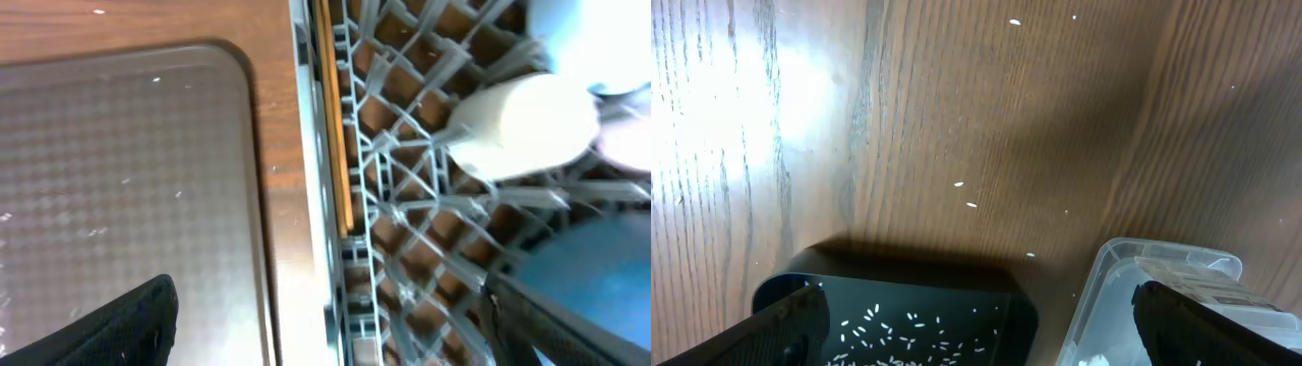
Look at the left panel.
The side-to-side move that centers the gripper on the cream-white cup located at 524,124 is 126 mm right.
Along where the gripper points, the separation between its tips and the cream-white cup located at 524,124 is 131 mm.
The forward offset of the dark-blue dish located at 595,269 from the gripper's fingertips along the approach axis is 98 mm.
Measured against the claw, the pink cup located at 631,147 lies right.
